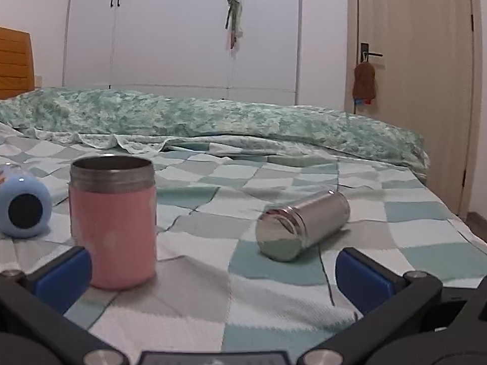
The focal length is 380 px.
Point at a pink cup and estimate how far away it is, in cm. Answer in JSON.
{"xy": [112, 190], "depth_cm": 29.7}
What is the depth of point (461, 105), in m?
1.97
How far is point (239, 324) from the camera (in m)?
0.26
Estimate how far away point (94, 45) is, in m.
2.52
